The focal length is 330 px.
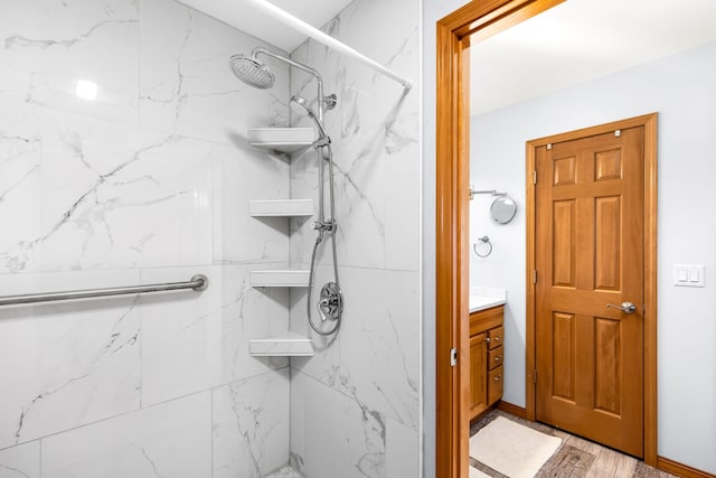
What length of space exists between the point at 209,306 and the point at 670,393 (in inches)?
102

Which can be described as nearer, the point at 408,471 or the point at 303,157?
the point at 408,471

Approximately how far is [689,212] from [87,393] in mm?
3002

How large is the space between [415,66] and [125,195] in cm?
116

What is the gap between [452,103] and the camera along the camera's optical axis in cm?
106

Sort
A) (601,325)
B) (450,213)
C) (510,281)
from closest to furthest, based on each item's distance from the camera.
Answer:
(450,213)
(601,325)
(510,281)

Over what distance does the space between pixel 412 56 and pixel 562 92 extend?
1.79 m

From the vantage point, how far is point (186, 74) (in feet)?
4.49

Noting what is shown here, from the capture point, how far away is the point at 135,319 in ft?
4.09

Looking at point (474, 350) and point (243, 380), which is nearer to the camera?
point (243, 380)

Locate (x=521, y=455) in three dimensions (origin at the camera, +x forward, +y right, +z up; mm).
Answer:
(2066, 1034, -1362)

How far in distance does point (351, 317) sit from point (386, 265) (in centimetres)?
30

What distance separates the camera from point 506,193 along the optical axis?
2641 millimetres

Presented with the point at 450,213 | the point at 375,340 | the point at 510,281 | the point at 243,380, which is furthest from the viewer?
the point at 510,281

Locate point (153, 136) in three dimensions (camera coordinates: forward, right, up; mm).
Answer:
(1287, -802, 404)

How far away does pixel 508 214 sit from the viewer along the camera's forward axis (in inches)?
102

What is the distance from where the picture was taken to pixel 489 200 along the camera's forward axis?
9.03 feet

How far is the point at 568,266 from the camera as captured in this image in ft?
7.64

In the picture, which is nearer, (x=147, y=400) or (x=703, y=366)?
(x=147, y=400)

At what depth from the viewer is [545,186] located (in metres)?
2.43

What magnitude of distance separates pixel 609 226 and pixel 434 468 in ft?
6.39

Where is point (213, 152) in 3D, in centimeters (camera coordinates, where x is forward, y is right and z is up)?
(145, -64, 38)

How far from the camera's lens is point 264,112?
5.31 ft
